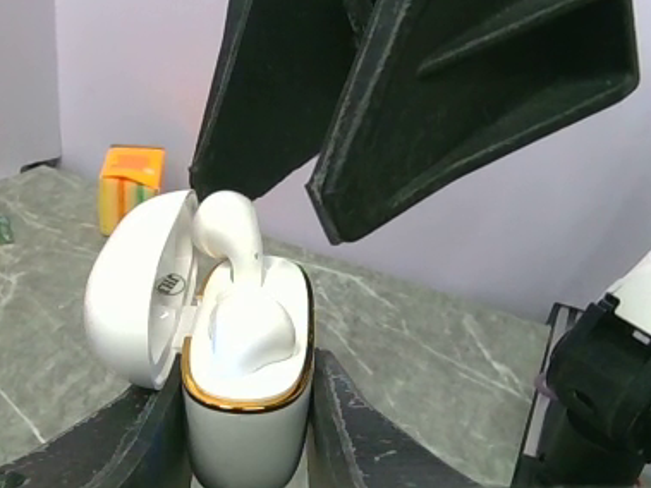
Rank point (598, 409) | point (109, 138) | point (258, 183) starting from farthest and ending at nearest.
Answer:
point (109, 138) → point (598, 409) → point (258, 183)

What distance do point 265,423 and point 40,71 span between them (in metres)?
0.915

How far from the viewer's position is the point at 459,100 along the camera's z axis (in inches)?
5.51

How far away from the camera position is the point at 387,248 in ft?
2.711

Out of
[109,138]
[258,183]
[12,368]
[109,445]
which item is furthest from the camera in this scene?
[109,138]

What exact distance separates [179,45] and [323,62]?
0.702m

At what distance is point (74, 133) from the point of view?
0.952 metres

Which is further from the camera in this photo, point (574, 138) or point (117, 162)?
point (117, 162)

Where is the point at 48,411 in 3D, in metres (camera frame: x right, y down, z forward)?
(-0.215, 0.130, 0.503)

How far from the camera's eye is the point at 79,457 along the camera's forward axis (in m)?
0.082

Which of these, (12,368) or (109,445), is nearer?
(109,445)

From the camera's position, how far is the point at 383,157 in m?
0.130

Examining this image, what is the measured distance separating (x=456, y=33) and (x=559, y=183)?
623mm

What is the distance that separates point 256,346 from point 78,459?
36 mm

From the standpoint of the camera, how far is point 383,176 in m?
0.131

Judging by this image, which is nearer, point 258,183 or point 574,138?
point 258,183

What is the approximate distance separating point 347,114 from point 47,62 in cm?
89.6

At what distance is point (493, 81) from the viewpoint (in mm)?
146

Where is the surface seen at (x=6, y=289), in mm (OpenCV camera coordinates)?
(-316, 45, 643)

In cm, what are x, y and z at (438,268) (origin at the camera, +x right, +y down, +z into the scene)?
(13.4, 3.0, 81.0)

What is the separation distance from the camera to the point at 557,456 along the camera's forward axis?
0.485m

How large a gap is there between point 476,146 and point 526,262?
2.135 feet

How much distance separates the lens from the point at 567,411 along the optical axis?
1.548 ft
